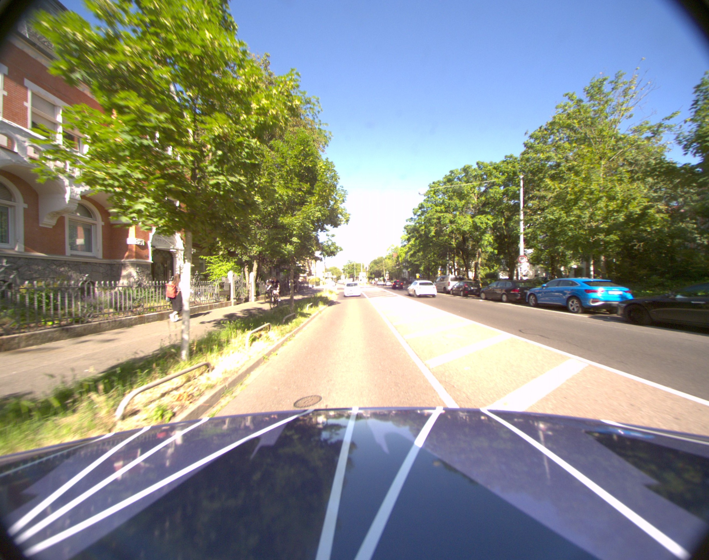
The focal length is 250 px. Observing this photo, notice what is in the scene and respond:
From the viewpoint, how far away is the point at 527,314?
12.1 m

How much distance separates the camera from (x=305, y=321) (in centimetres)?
992

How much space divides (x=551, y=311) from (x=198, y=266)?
24345mm

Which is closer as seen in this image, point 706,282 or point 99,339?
point 99,339

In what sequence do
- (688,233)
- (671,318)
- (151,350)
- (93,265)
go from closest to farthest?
(151,350) → (671,318) → (93,265) → (688,233)

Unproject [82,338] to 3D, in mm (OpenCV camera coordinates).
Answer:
(-6886, 1390, 6271)

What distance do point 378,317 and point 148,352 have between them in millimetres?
8404

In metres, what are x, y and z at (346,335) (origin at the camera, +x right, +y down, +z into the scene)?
(-0.30, 1.62, 7.69)

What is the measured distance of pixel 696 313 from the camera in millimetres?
6575

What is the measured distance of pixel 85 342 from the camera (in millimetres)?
6228

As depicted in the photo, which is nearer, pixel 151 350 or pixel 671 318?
pixel 151 350

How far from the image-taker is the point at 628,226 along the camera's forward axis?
427 inches

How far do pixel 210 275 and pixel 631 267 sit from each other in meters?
32.4

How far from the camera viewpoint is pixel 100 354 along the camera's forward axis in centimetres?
545

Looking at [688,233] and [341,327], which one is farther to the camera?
[688,233]

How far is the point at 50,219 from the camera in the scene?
1025 cm

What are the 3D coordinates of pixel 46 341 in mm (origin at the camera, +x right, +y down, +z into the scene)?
(-6903, 1304, 5550)

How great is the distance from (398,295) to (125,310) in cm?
2093

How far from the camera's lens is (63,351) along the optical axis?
552cm

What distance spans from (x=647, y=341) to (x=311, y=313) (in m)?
11.4

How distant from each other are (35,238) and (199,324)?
8.00 metres

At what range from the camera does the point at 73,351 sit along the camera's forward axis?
18.2ft

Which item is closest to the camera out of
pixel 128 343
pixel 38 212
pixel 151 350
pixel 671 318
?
pixel 151 350
